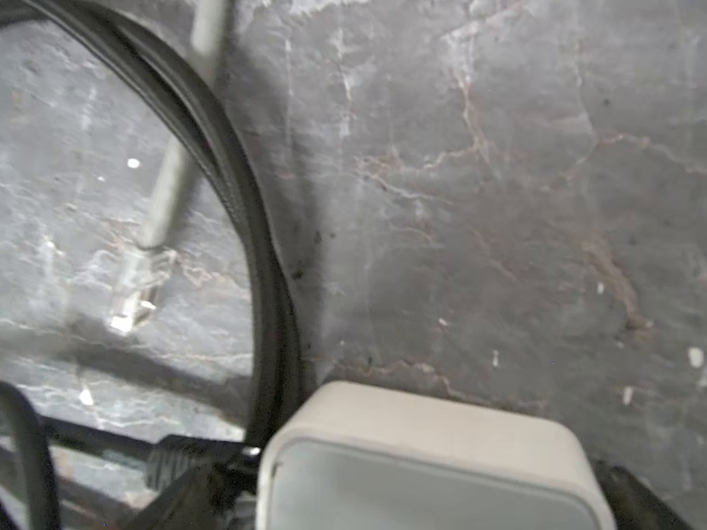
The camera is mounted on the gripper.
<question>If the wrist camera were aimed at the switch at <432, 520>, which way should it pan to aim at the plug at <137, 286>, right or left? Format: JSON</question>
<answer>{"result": "left"}</answer>
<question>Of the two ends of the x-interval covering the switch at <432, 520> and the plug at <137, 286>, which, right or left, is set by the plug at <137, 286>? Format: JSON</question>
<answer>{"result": "left"}</answer>
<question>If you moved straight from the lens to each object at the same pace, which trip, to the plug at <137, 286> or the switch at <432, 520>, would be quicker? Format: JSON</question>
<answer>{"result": "the switch"}</answer>
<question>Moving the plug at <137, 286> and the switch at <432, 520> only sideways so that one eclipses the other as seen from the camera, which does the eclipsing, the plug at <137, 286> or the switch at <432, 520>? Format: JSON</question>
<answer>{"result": "the switch"}</answer>
